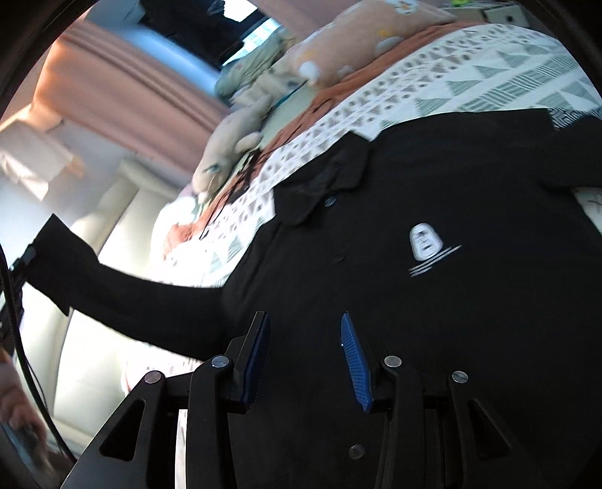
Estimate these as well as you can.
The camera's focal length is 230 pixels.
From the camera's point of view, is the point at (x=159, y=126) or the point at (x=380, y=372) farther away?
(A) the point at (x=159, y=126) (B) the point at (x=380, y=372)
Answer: A
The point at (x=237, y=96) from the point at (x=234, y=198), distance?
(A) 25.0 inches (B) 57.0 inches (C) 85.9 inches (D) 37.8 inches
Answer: D
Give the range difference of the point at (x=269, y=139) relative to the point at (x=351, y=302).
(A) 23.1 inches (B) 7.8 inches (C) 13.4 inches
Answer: A
